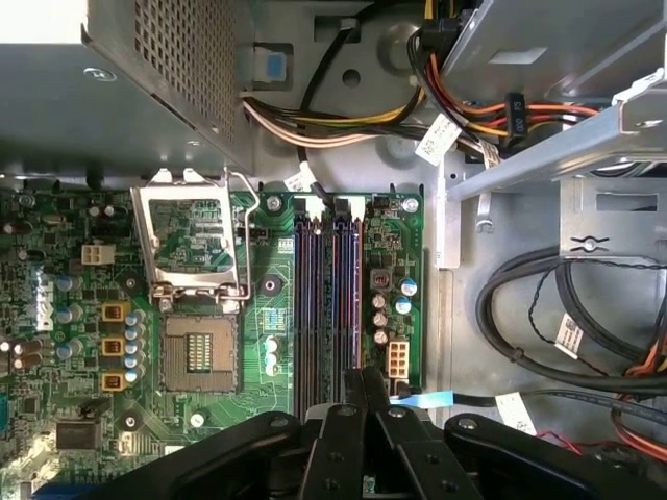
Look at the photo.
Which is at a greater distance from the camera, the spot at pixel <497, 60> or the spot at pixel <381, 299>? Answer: spot at pixel <381, 299>
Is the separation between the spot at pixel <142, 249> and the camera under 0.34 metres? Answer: Yes
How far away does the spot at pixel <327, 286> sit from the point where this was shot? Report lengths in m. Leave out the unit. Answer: 0.214
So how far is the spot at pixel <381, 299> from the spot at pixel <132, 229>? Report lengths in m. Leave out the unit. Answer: 0.136
